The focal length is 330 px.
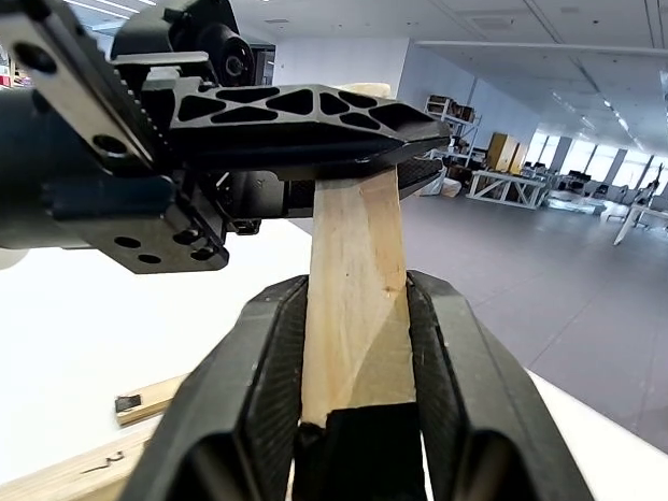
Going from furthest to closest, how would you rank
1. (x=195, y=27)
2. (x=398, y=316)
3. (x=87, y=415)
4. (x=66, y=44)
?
(x=87, y=415)
(x=195, y=27)
(x=398, y=316)
(x=66, y=44)

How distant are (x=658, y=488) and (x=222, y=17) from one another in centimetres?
50.1

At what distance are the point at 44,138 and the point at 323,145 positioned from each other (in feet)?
0.246

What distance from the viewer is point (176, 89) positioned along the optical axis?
0.326ft

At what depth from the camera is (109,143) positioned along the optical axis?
84mm

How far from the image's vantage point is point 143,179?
0.089 metres

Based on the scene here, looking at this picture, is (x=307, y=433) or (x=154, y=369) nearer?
(x=307, y=433)

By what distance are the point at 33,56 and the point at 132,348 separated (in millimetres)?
355

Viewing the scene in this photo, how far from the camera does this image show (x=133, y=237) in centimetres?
9.4

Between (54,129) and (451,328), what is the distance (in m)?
0.114

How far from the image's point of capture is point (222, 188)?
123mm

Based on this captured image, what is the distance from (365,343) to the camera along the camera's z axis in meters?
0.086

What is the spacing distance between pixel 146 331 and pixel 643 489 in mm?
533

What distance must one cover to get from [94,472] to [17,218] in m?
0.217

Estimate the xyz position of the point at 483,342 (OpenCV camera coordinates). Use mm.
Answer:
(30, 19, 64)

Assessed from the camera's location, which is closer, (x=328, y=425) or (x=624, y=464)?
(x=328, y=425)

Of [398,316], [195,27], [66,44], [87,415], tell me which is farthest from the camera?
[87,415]

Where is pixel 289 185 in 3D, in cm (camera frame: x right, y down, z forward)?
(-1.9, -2.8, 14.4)

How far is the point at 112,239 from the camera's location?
9.5 cm

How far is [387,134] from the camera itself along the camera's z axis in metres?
0.100

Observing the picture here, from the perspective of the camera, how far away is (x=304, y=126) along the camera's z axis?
0.095 meters

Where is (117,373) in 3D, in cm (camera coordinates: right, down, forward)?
(-20.6, 11.8, 31.9)

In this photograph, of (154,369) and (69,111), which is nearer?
(69,111)
